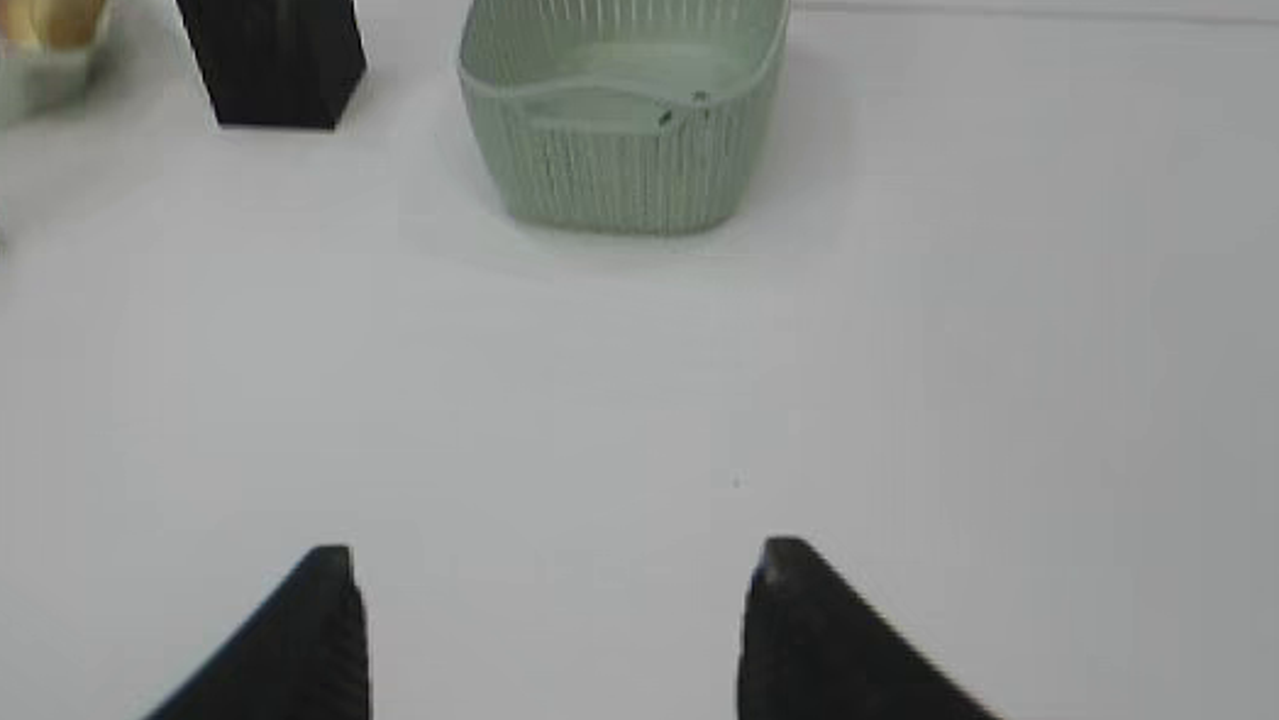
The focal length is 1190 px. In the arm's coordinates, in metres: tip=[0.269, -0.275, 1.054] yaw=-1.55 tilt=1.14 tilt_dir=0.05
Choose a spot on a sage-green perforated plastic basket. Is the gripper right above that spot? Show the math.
Sage-green perforated plastic basket: at (628, 128)
Going straight down, the gripper lands: below the picture
Offset right in the picture ≈ 0.030 m
Offset up in the picture ≈ 0.360 m
Picture right, in the arm's axes = (cos(yaw), sin(yaw)) = (cos(-1.55), sin(-1.55)) = (0.021, -1.000)
Picture up, in the arm's axes = (-sin(yaw), cos(yaw)) = (1.000, 0.021)
Move = offset right * picture right + offset up * picture up = 0.030 * (0.021, -1.000) + 0.360 * (1.000, 0.021) = (0.361, -0.022) m
Target = tip + move = (0.269, -0.275) + (0.361, -0.022) = (0.630, -0.297) m
Length of the move = sqrt(0.361^2 + (-0.022)^2) = 0.362 m
Lined up (within 0.02 m)? 0.362 >= 0.02, so no
